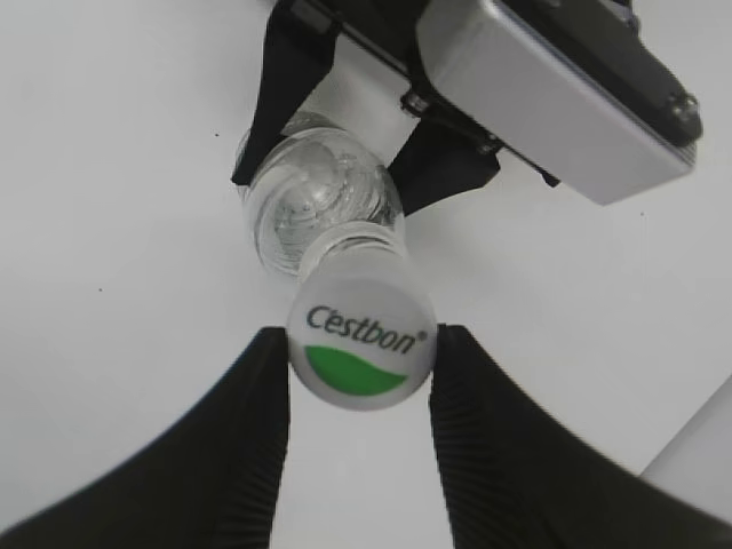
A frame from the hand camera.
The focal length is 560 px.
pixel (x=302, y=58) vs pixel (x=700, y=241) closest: pixel (x=302, y=58)
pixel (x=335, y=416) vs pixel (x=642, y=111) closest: pixel (x=642, y=111)
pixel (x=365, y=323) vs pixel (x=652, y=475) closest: pixel (x=365, y=323)
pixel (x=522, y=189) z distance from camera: 0.351 m
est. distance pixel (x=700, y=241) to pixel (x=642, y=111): 0.321 m
